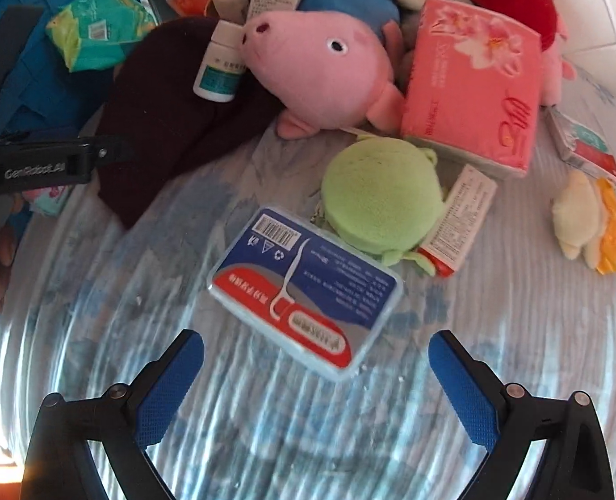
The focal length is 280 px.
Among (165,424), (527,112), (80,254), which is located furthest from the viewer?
(80,254)

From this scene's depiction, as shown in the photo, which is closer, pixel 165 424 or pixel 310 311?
pixel 165 424

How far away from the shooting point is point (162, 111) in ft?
0.55

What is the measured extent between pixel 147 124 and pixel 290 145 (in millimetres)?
114

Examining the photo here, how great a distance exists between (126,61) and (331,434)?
313 millimetres

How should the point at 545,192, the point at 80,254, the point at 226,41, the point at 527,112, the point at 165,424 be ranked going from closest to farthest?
1. the point at 165,424
2. the point at 527,112
3. the point at 226,41
4. the point at 545,192
5. the point at 80,254

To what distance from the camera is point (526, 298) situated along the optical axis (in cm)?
13.5

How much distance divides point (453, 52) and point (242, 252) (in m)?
0.17

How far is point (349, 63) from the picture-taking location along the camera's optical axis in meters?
0.14

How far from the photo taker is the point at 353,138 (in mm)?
192

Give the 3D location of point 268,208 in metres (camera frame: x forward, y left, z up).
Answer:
(0.141, 0.021, 0.022)

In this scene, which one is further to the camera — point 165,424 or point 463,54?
point 463,54

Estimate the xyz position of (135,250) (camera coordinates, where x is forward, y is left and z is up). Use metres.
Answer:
(0.177, 0.129, 0.000)

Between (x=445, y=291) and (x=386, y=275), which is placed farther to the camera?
(x=445, y=291)

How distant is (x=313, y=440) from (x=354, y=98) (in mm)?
202

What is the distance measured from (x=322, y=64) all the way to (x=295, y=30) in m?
0.03

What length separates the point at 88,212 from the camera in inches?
7.80

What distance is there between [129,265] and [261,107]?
0.504 feet

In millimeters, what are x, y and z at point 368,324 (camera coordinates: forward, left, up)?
(114, -26, -32)

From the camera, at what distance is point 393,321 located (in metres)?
0.14

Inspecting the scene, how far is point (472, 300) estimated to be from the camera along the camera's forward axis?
5.55 inches

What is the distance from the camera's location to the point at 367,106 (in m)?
0.16

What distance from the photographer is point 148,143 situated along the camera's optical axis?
0.17 metres
